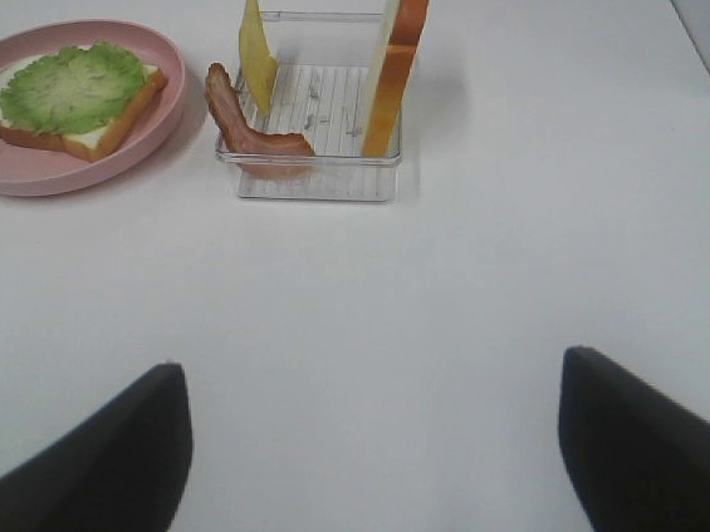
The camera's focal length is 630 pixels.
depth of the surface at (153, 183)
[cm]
48.6 centimeters
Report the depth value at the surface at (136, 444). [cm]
9.6 centimeters
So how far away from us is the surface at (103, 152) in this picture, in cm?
48.9 centimeters
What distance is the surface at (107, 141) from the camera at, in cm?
49.1 centimeters
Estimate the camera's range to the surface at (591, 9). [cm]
61.7 centimeters
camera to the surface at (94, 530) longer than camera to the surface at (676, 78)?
no
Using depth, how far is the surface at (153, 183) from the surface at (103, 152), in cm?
4.7 centimeters
